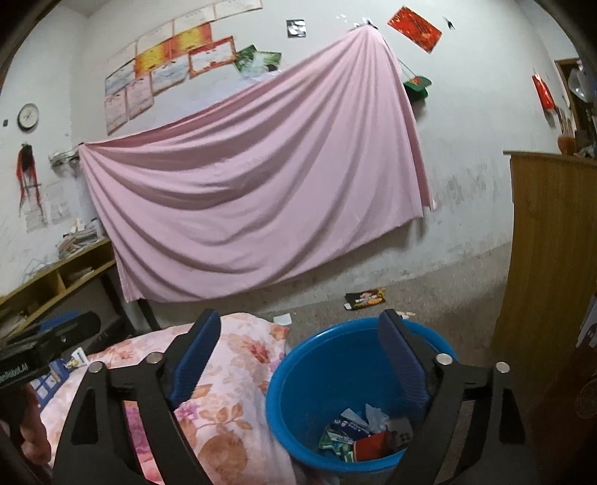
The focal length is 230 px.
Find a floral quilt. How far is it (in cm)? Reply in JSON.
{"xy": [228, 392], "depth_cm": 23.9}
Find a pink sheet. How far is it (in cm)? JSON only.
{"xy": [258, 187], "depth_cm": 104.3}
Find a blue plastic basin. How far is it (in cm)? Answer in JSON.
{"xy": [336, 377], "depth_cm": 37.6}
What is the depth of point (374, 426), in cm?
34.1
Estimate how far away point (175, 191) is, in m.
1.01
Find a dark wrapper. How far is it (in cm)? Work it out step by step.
Location: (366, 297)
Edges: (344, 303), (385, 295)
Span in the image = √((385 − 344)² + (303 − 295)²) = 42 px
Physical span ≈ 22.8 cm
Depth = focal length × physical span / span in the image = 230 × 22.8 / 42 = 124.9 cm
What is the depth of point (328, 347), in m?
0.36
